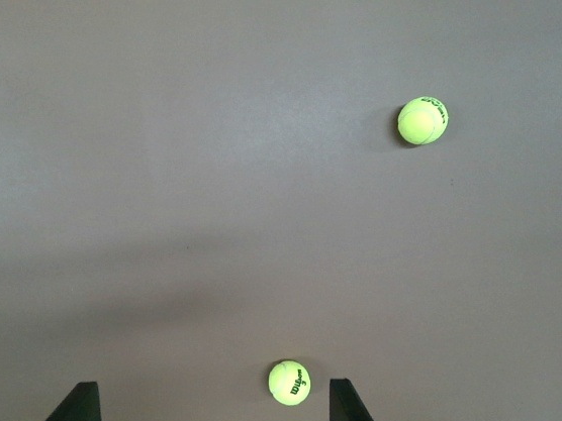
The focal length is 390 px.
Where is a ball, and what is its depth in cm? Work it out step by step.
Pixel: (289, 384)
Edges: (289, 359), (289, 405)
Size in pixels = 405 - 359 = 46 px
Physical size ≈ 7.0 cm
Depth = focal length * physical size / size in pixels = 390 * 7.0 / 46 = 59.3 cm
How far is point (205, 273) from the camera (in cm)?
64.1
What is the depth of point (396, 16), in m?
0.574
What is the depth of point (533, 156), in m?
0.613
